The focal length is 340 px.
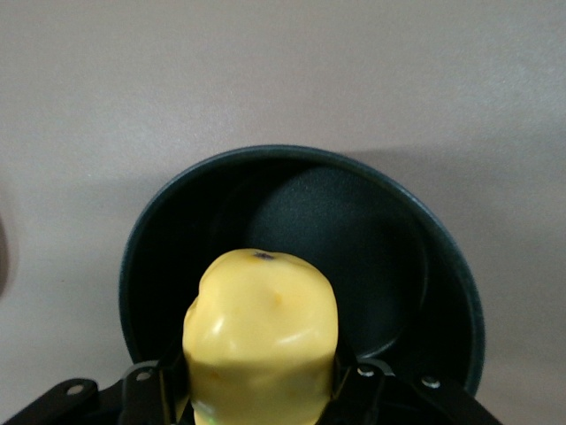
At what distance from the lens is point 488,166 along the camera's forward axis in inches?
7.84

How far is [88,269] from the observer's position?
288 mm

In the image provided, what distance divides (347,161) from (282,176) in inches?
3.77

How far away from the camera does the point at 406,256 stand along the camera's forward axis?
0.216 m

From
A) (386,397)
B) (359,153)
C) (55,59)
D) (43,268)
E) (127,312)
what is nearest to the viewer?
(386,397)

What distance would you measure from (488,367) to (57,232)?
0.344 metres

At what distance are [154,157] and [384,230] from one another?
0.171 metres

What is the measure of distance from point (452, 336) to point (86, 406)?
0.533 feet

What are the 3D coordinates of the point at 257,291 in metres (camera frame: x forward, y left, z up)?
(0.136, 0.011, -0.031)

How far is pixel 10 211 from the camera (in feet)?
0.975

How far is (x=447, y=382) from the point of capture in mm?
104

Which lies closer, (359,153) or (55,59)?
(359,153)

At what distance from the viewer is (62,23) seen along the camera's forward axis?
0.248m

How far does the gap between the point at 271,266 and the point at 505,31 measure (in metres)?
0.179

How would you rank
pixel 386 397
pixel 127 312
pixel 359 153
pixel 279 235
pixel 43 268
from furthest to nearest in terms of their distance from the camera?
pixel 43 268 → pixel 279 235 → pixel 359 153 → pixel 127 312 → pixel 386 397

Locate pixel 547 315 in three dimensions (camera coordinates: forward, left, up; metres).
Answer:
(0.207, -0.161, -0.062)

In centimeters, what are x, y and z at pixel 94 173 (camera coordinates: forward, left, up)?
(26.8, 15.0, 3.2)

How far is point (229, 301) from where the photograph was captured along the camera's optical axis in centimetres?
13.2

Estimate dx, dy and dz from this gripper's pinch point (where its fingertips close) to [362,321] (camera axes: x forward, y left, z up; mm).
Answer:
(68, -63, -13)

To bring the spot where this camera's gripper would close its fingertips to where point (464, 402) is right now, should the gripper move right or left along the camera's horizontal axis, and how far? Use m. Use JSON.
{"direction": "right", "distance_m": 0.062}

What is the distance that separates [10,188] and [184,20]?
0.211 meters

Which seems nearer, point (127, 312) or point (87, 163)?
point (127, 312)

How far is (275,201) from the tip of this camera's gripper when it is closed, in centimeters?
9.4

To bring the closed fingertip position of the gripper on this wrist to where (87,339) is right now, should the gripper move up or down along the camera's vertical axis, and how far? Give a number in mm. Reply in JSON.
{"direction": "down", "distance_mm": 53}

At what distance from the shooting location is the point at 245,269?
0.139 m

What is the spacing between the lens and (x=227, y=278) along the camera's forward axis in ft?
0.450

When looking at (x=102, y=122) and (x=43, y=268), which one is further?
(x=43, y=268)
